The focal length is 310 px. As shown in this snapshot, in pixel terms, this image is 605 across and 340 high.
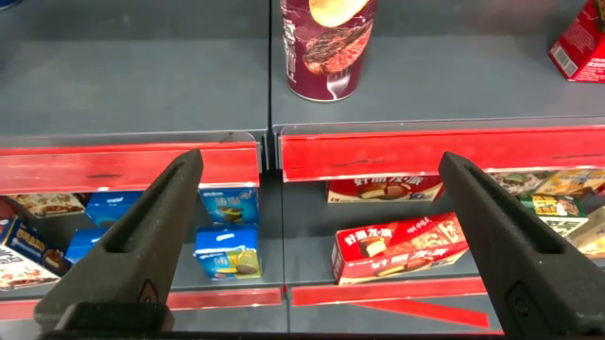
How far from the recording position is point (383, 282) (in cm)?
55.4

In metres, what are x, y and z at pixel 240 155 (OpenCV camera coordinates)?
(-0.048, -0.011, 0.249)

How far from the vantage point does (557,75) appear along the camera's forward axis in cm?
28.6

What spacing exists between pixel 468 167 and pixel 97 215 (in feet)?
1.904

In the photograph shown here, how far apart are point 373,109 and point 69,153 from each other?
0.818 ft

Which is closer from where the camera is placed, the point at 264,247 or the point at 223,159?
the point at 223,159

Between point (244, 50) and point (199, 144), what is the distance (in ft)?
0.403

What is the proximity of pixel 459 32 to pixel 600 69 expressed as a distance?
124 mm

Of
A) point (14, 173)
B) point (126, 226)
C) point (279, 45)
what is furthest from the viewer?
point (279, 45)

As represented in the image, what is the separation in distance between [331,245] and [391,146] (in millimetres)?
379

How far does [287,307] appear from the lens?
22.46 inches

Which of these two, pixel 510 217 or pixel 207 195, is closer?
pixel 510 217

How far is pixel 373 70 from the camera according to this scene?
0.952ft

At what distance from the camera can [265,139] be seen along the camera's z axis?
25.1 centimetres

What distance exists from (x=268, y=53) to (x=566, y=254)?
28.8 cm

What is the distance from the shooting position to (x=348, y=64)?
0.240 meters

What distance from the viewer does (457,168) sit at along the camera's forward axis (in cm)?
11.1

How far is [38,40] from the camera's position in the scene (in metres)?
0.325

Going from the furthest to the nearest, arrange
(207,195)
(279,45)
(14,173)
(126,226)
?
(207,195) > (279,45) > (14,173) > (126,226)

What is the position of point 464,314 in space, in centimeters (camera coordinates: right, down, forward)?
(33.8, 30.1, 62.8)

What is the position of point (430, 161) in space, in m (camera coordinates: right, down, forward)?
(0.109, -0.007, 0.258)

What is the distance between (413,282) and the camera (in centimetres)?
55.5

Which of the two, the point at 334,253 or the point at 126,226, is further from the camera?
the point at 334,253
